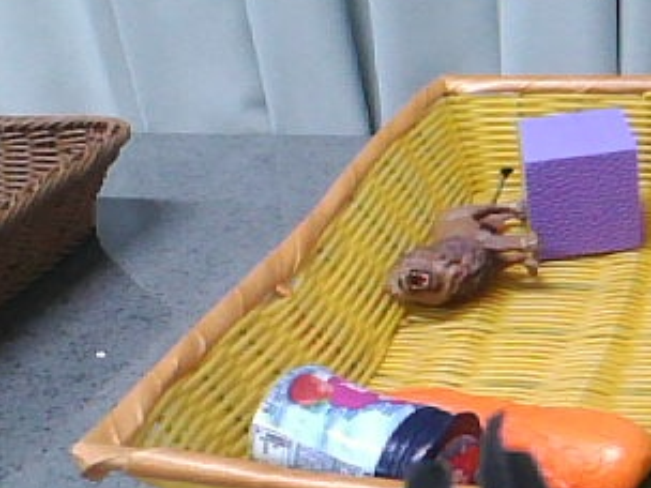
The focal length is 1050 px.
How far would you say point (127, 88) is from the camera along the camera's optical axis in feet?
2.95

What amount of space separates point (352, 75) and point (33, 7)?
0.28 m

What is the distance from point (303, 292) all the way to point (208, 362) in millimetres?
81

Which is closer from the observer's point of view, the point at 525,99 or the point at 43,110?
the point at 525,99

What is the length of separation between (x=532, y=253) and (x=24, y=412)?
10.13 inches

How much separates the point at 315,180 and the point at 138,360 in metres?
0.24

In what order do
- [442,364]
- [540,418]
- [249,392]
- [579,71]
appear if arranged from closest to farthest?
[540,418]
[249,392]
[442,364]
[579,71]

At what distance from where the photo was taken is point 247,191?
0.75m

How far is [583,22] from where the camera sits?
2.390 feet

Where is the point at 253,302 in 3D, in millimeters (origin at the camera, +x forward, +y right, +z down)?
(464, -31, 26)

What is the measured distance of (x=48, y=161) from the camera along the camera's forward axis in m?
0.71

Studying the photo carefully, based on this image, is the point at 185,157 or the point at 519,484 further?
the point at 185,157

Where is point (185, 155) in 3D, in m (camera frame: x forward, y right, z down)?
(0.839, -0.107, -0.069)

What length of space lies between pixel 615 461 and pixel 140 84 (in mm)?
627

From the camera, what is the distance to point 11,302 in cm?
63.1

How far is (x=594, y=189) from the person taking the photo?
53.7 centimetres

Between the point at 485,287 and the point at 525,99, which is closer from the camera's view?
the point at 485,287

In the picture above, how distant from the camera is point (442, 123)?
0.63 m

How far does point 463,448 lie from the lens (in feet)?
1.18

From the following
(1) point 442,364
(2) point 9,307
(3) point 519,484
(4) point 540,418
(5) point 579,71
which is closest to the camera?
(3) point 519,484

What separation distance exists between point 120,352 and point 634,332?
0.855ft

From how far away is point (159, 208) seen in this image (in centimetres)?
74.0

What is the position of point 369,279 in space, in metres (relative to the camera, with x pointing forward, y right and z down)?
(0.531, 0.022, 0.018)
